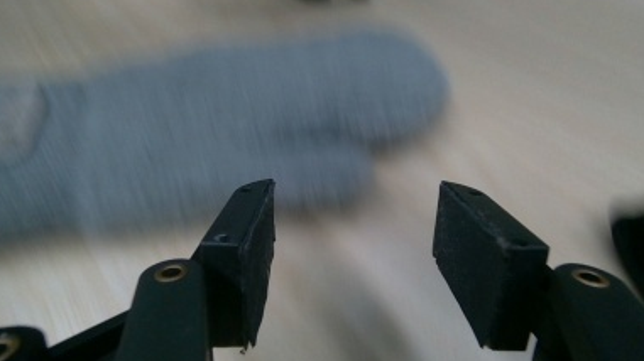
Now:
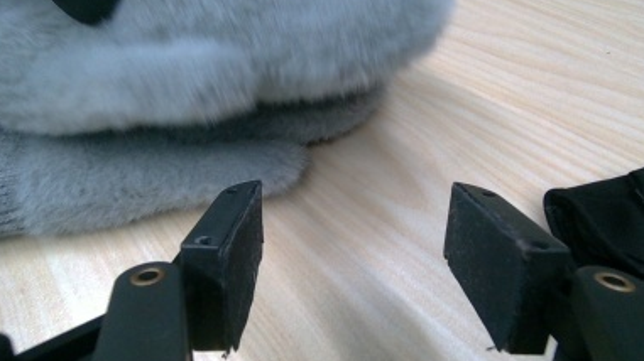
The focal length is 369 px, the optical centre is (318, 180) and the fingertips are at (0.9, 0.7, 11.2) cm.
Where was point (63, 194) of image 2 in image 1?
[123, 190]
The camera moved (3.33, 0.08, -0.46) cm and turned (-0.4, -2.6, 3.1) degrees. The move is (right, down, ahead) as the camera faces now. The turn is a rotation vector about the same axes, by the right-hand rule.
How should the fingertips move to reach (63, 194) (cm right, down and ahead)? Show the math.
Same point in image 1: (123, 190)
Lens distortion: small
Without the rotation = (123, 190) rotated by (0.4, 2.6, -3.1) degrees = (145, 197)
Disparity in x = 145 - 63 = 82 px
Pixels from centre = 145 - 318 = -173 px
Depth = (focal length × move right - pixels from centre × move ahead) / disparity = (369 × 3.33 - (-173) × (-0.46)) / 82 = (1228.77 - 79.58) / 82 = 1149.19 / 82 = 14.0 cm
Right of the camera = (x - centre x) × depth / focal length = (63 - 318) × 14.0 / 369 = -9.7 cm
Down from the camera = (y - centre y) × depth / focal length = (194 - 180) × 14.0 / 369 = 0.5 cm
Offset = (right, down, depth) - fingertips = (-9.7, 0.5, 14.0) - (0.9, 0.7, 11.2) = (-10.6, -0.2, 2.8) cm
Is that point where the fingertips would close? no
